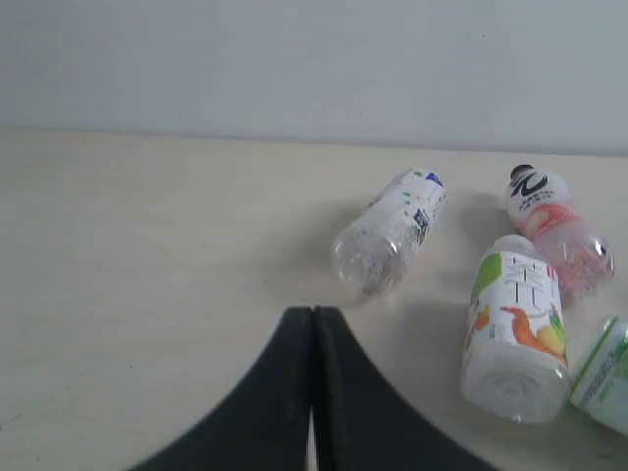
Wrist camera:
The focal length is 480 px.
### In the camera image, which way does the gripper travel when it goes straight from the slim bottle seen at column 392, row 231 over to the orange-fruit bottle seen at column 515, row 325: right or left?
right

### Were the slim bottle seen at column 392, row 231 moved across to the gripper's other side, would it appear right of the gripper in the image?
no

